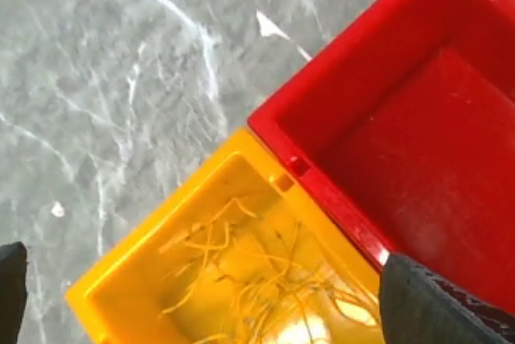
> Suppose a fan blew on the red plastic bin at (457, 131) from the side that faces the centre of the picture. Which way would it get pushed, left or right?
right
> Taking x to grow rightward, would the offset dx = x_object - x_centre for the red plastic bin at (457, 131) be positive or negative?
positive
